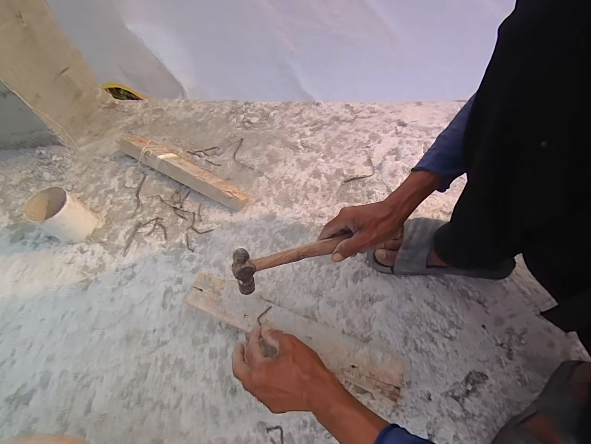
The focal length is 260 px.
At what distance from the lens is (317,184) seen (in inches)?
23.97

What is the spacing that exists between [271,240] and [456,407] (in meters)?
0.400

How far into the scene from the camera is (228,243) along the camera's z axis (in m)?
0.525

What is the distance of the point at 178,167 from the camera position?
1.912ft

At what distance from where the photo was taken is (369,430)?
0.255m

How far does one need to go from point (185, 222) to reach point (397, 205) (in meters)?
0.421

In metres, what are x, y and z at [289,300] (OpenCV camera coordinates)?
(-0.010, 0.141, 0.464)

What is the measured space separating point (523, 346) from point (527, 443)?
5.96 inches

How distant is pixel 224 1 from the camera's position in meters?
0.843

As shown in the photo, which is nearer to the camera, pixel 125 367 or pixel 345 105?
pixel 125 367

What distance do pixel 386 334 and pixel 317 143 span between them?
1.560 ft

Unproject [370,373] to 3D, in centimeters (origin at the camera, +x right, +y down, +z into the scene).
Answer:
(10.9, 21.9, 37.4)

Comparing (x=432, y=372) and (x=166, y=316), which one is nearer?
(x=432, y=372)

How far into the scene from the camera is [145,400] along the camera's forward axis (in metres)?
0.392

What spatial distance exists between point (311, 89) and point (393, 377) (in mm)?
1215

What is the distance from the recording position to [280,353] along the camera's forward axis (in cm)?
33.8

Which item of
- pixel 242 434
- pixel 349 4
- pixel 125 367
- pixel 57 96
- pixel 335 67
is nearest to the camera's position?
pixel 242 434

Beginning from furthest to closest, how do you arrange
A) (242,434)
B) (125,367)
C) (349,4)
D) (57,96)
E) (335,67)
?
(335,67) → (349,4) → (57,96) → (125,367) → (242,434)

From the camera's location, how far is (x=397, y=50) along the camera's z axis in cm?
123.7

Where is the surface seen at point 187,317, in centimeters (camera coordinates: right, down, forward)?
(-18.8, 16.6, 45.2)

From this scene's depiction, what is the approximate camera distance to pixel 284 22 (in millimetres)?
907

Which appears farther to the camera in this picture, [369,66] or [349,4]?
[369,66]

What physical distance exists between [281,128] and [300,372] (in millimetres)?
589
